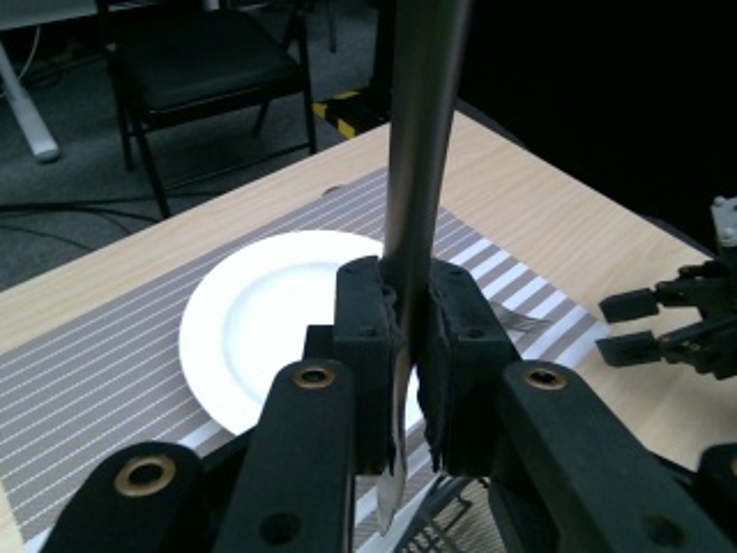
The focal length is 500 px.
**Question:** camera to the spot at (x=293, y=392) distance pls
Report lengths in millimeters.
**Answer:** 67 mm

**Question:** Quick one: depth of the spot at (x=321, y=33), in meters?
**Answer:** 2.278 m

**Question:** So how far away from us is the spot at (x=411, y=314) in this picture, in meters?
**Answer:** 0.097 m

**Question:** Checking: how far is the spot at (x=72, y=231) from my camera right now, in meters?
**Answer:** 1.345 m

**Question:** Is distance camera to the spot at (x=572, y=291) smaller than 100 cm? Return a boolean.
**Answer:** True

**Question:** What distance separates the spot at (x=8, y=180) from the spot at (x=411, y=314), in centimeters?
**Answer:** 176.9 cm

